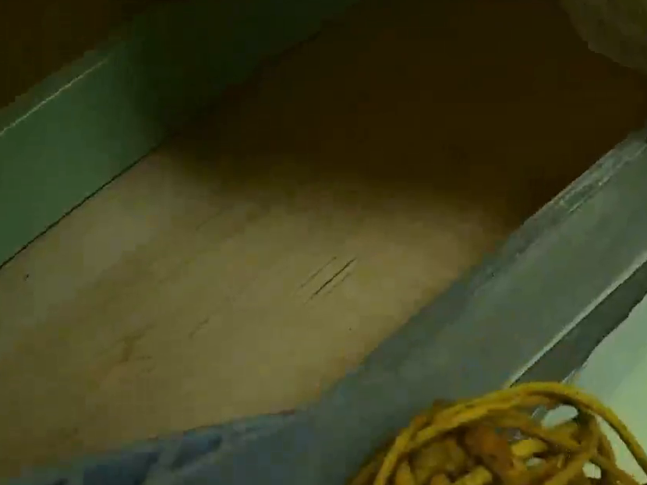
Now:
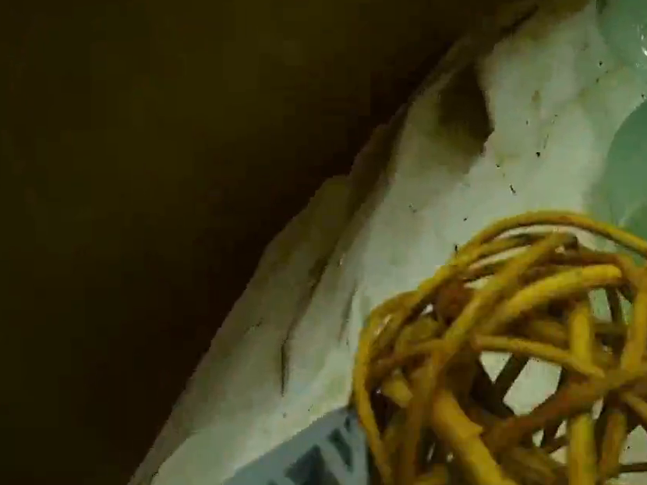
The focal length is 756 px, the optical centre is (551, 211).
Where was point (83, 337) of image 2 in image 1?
out of view
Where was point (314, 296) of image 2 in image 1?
out of view
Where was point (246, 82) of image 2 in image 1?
out of view
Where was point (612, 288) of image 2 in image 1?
moved
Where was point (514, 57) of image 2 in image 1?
out of view
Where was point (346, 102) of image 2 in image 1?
out of view
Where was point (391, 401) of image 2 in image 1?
on the gripper
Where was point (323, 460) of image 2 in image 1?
on the gripper
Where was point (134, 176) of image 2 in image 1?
out of view
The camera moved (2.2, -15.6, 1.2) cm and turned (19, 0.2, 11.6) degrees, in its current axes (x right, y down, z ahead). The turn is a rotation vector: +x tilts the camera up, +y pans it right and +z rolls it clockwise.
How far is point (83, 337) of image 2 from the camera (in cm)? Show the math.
Match in image 1: out of view, so can't triangulate
Depth by eye ~ 33.6 cm
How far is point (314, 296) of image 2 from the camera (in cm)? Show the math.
Match in image 1: out of view, so can't triangulate
Depth by eye ~ 32.0 cm
